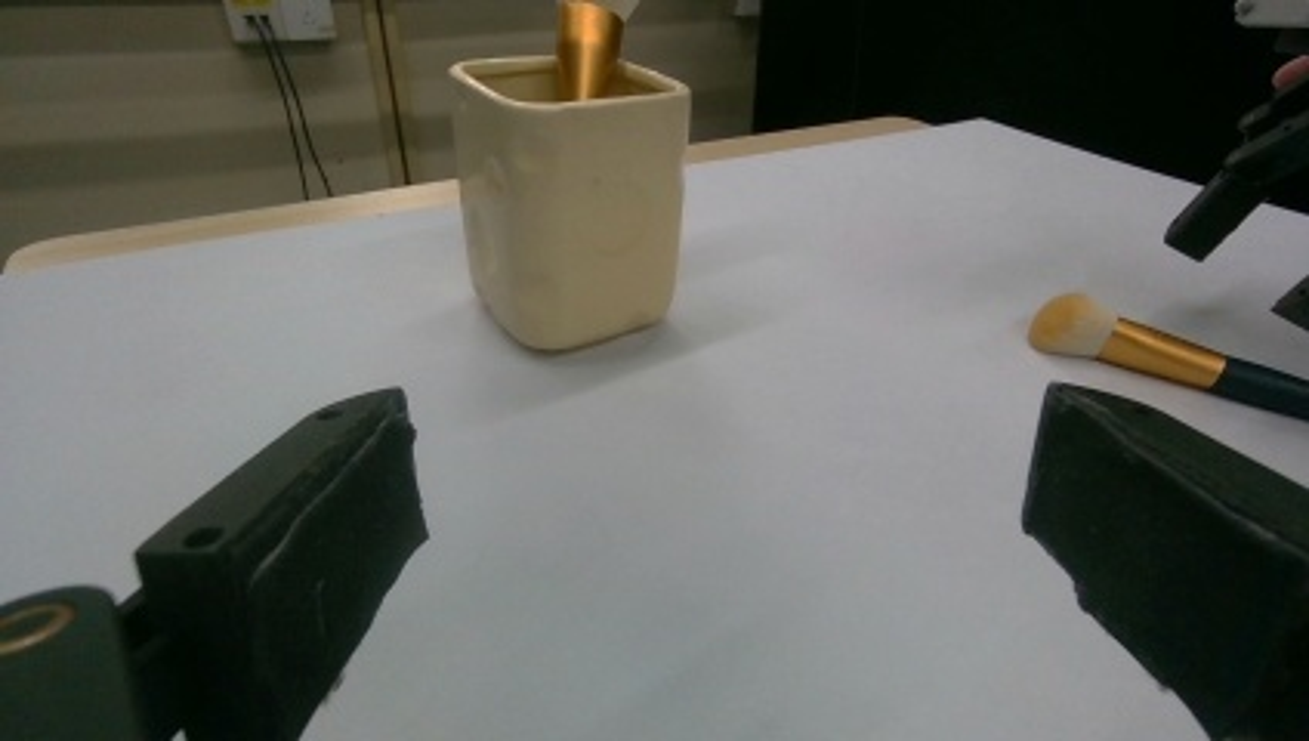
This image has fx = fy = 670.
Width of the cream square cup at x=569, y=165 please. 9.5 centimetres
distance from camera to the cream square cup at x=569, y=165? 24.6 centimetres
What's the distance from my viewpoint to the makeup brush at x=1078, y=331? 31.1 centimetres
